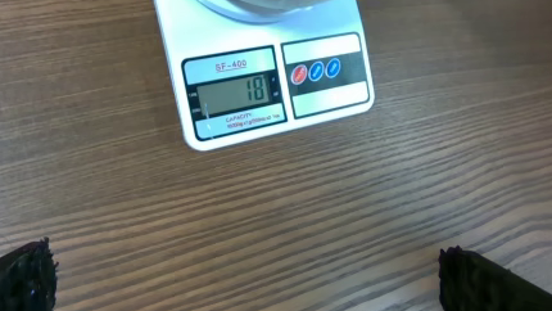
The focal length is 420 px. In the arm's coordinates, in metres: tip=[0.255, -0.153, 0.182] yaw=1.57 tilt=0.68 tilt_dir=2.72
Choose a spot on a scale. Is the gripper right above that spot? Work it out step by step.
Scale: pixel (270, 67)
Going straight down, the gripper lands at: (166, 212)
Offset right in the picture ≈ 0.066 m
Offset up in the picture ≈ 0.101 m
Picture right, in the arm's axes = (cos(yaw), sin(yaw)) = (cos(1.57), sin(1.57)) = (0.001, 1.000)
Picture up, in the arm's axes = (-sin(yaw), cos(yaw)) = (-1.000, 0.001)
Move = offset right × picture right + offset up × picture up = 0.066 × (0.001, 1.000) + 0.101 × (-1.000, 0.001) = (-0.101, 0.066) m
New position = tip + move = (0.255, -0.153) + (-0.101, 0.066) = (0.154, -0.087) m
Length of the move = √((-0.101)² + 0.066²) = 0.121 m
Lined up (within 0.02 m)? 0.121 ≥ 0.02, so no
